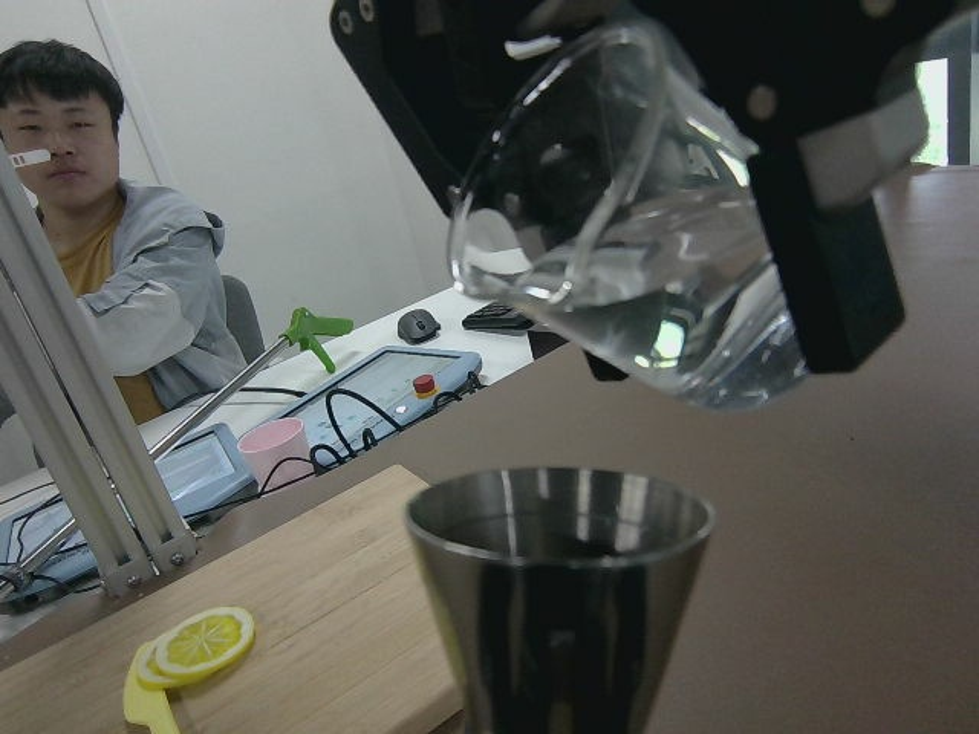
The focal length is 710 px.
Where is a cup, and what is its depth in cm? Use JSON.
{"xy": [559, 572], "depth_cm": 9.8}
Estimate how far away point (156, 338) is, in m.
1.172
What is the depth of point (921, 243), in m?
0.807
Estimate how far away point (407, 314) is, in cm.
127.3
